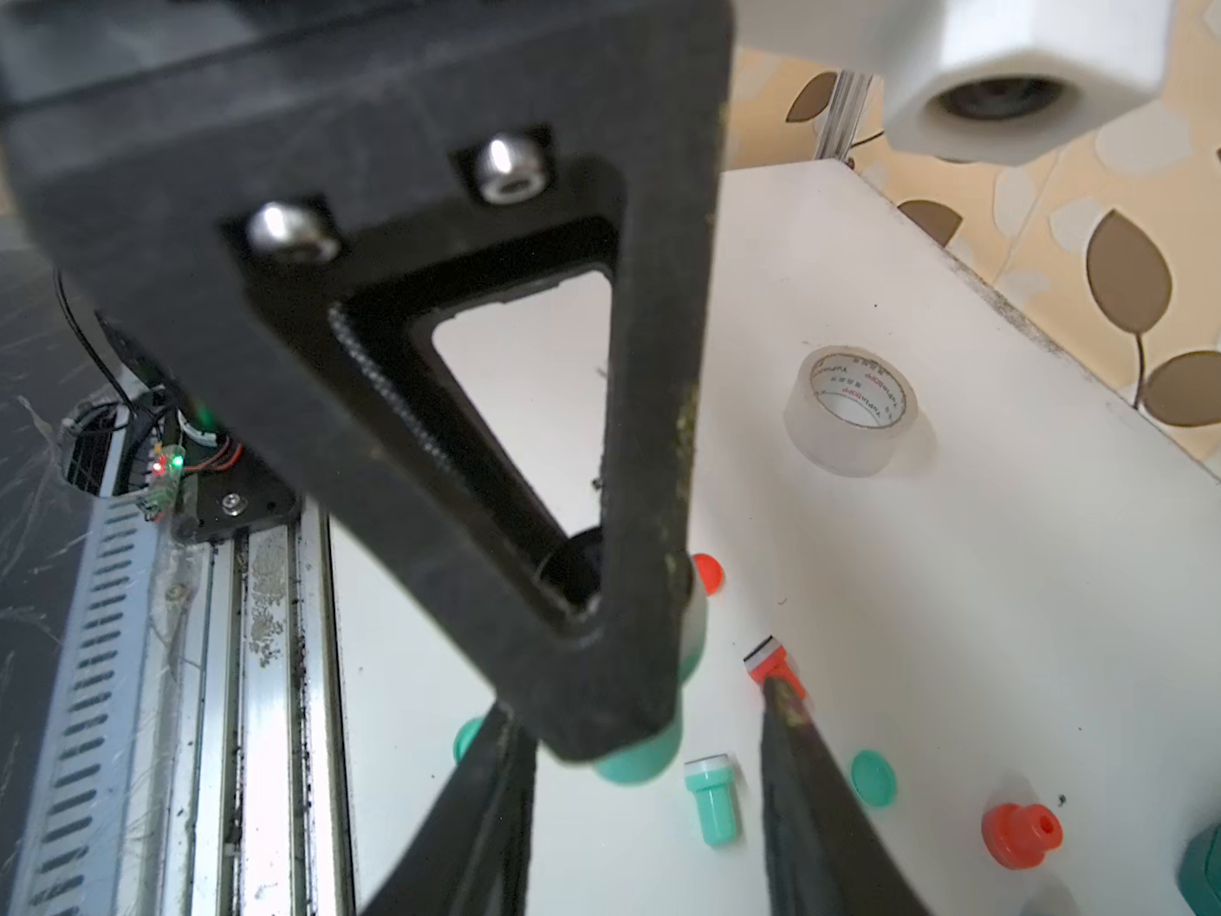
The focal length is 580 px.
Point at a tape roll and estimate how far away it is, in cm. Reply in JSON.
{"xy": [851, 429], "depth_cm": 45.3}
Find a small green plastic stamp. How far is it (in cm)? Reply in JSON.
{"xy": [706, 772], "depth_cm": 31.0}
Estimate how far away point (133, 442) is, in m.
0.41
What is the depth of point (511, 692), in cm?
7.2
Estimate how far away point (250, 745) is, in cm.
30.8
